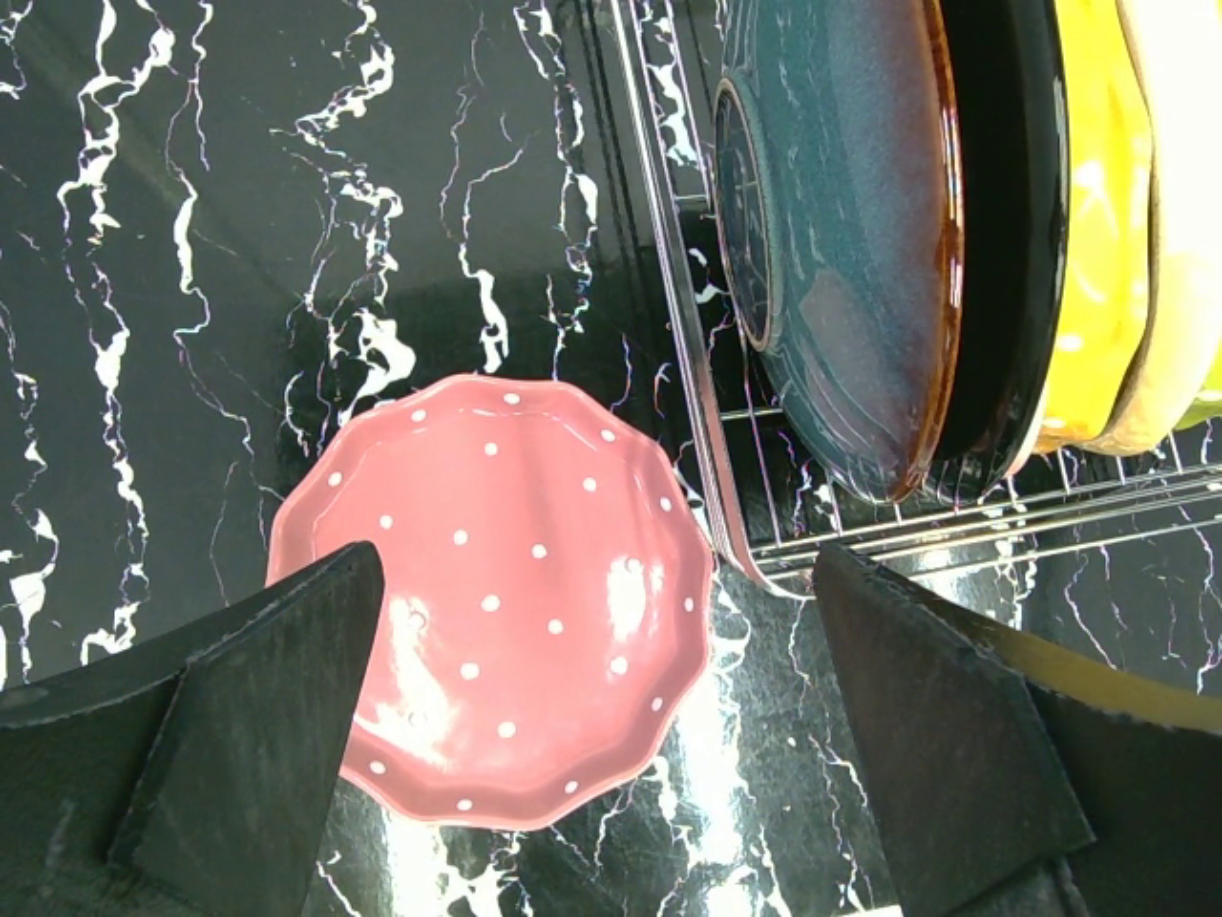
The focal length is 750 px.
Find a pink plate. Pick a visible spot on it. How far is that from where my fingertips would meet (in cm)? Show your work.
Where the fingertips would meet: at (604, 562), depth ≈ 14.9 cm
Pink plate: at (541, 644), depth ≈ 33.7 cm
Ahead = object depth - fingertip depth = 33.7 - 14.9 = 18.8 cm
Right of the fingertips ≈ -3.1 cm
Down from the fingertips ≈ 6.2 cm
Total distance = √(ahead² + right² + down²) = √(18.8² + (-3.1)² + 6.2²) = 20.0 cm
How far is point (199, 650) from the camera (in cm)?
8.7
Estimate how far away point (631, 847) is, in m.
0.338
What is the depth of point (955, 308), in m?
0.171
